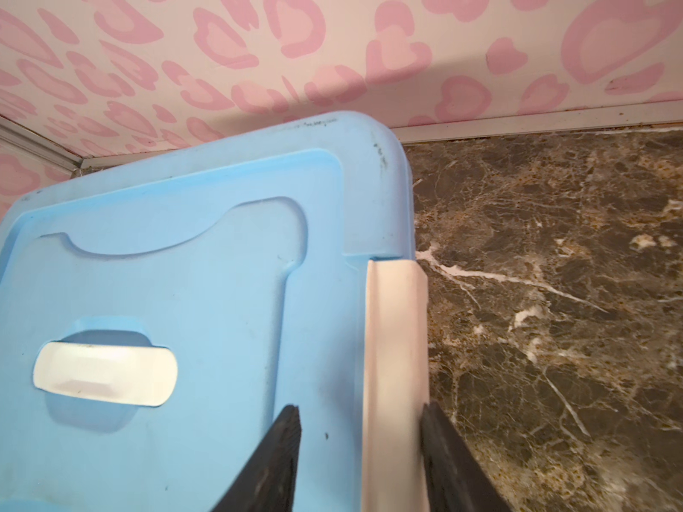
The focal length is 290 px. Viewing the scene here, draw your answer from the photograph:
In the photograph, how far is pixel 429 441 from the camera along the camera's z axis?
0.078m

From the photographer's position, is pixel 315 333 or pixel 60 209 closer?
pixel 315 333

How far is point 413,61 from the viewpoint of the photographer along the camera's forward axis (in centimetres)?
27.4

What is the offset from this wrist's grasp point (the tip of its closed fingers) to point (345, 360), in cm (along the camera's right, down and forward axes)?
(-0.2, -1.5, 1.1)

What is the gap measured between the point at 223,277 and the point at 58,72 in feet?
1.556

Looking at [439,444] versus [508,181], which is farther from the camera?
[508,181]

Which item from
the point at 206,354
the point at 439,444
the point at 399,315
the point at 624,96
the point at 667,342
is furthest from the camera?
the point at 624,96

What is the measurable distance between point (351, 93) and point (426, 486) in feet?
1.115

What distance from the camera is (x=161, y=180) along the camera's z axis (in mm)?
176

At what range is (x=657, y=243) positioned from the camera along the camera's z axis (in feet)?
0.709

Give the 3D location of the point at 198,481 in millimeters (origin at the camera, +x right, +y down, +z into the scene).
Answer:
(-58, 86, 120)

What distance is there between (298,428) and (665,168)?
13.26 inches

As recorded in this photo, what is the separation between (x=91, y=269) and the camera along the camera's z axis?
187 millimetres

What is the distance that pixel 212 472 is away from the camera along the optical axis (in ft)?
0.387

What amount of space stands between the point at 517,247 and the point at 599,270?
0.205 feet

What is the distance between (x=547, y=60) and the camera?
0.245m

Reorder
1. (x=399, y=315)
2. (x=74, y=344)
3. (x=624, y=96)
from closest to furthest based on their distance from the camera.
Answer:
(x=399, y=315) < (x=74, y=344) < (x=624, y=96)

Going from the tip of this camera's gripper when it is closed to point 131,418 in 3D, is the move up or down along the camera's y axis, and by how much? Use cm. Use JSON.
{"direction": "down", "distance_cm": 2.3}

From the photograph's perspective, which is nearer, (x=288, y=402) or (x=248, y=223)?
(x=288, y=402)

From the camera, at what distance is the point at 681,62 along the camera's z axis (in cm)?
22.2

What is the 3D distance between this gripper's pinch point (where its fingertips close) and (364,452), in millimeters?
10

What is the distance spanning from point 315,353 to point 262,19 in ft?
0.966

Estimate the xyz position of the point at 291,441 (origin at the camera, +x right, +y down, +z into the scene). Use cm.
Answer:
(-1.5, 5.2, 8.6)

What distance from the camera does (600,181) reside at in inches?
9.54

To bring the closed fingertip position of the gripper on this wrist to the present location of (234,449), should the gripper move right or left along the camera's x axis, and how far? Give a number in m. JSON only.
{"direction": "left", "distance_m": 0.046}

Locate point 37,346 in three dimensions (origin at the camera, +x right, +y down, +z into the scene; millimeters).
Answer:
(-187, 52, 188)

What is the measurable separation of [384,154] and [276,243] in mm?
61
